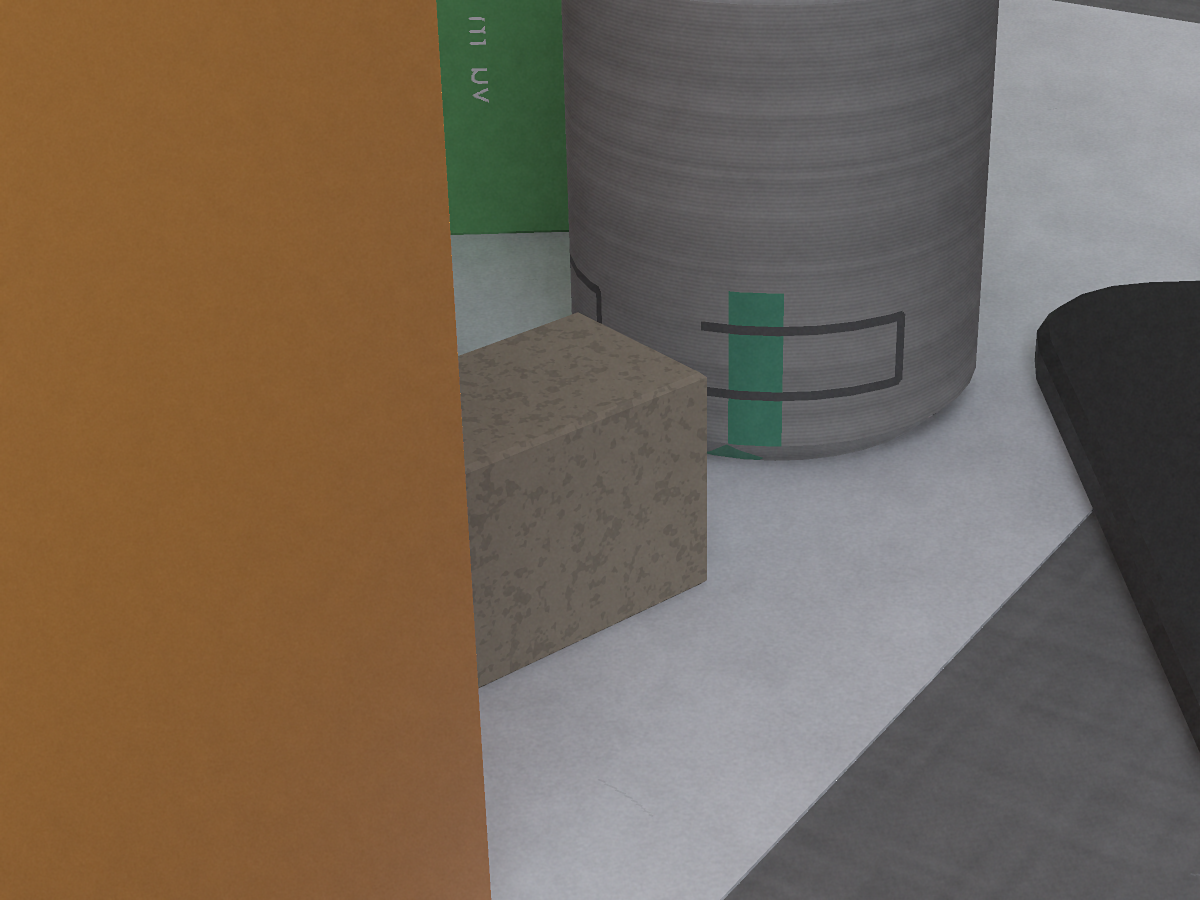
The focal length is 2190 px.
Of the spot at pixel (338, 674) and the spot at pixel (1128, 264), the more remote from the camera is the spot at pixel (1128, 264).
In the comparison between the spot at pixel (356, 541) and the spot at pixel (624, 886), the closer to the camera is the spot at pixel (356, 541).
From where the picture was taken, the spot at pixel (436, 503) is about 9.0 inches away.
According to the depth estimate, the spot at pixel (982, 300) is 17.1 inches from the camera.
